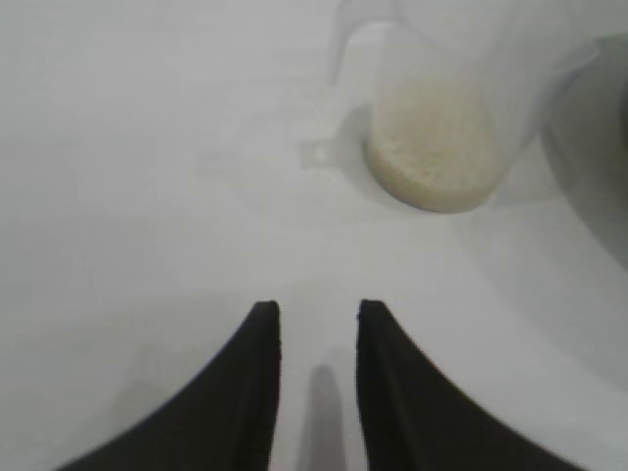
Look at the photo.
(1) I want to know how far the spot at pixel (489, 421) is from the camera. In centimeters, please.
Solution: Around 7.4 cm
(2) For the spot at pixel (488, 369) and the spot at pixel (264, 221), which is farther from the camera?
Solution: The spot at pixel (264, 221)
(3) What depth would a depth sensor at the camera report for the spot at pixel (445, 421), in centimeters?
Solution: Around 7.3 cm
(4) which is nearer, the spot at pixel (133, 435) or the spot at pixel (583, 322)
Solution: The spot at pixel (133, 435)
